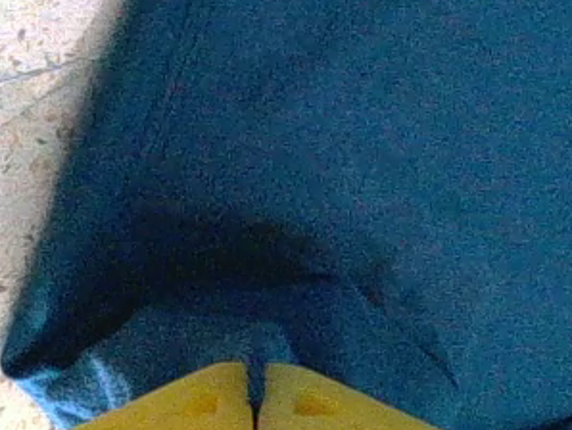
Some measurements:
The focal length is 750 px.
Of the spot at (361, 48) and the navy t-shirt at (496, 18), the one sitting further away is the navy t-shirt at (496, 18).
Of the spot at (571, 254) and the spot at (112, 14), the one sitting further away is the spot at (571, 254).
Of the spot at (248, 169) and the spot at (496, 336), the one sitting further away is the spot at (496, 336).
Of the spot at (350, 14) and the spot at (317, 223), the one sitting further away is the spot at (317, 223).
